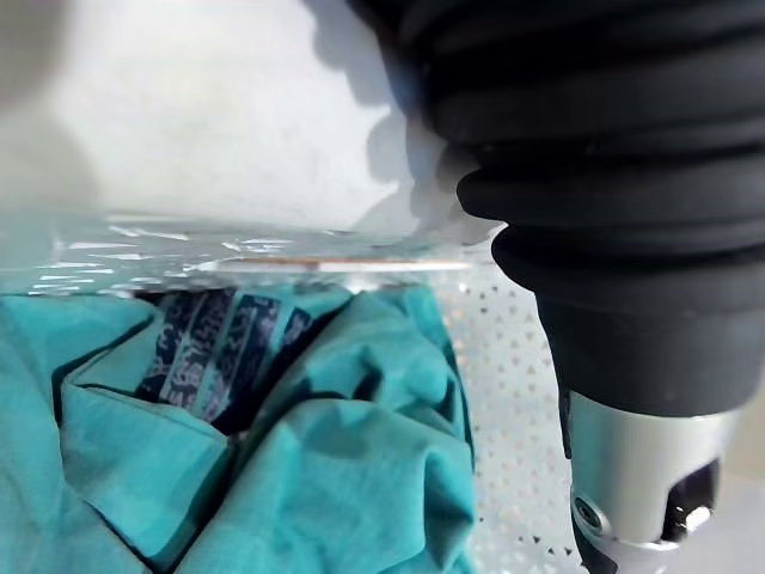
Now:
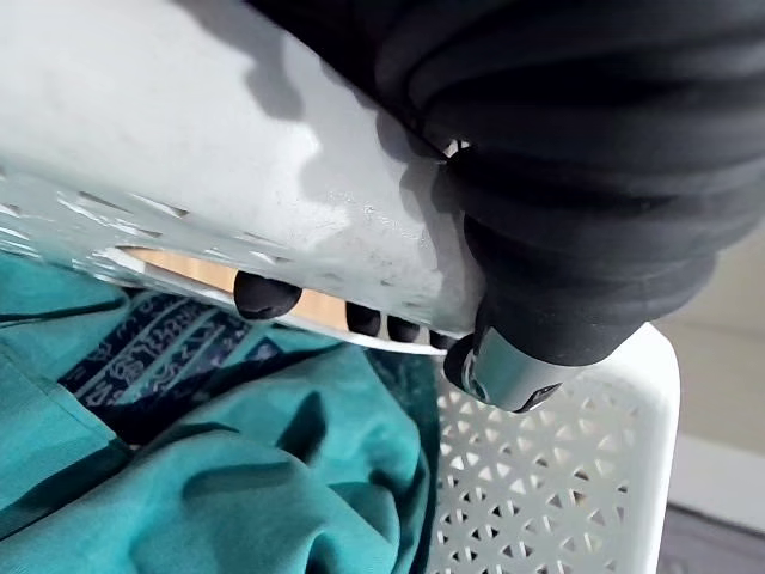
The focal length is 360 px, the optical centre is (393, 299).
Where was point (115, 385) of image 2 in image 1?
moved
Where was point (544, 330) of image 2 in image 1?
on the gripper
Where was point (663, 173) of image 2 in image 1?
on the gripper
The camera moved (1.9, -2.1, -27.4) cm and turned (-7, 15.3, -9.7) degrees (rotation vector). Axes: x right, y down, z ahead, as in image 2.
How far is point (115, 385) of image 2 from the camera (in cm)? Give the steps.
In image 1: it moved, so can't triangulate
Depth ≈ 13.2 cm
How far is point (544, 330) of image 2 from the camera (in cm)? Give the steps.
In image 1: it moves with the camera, so can't triangulate
Depth ≈ 6.8 cm
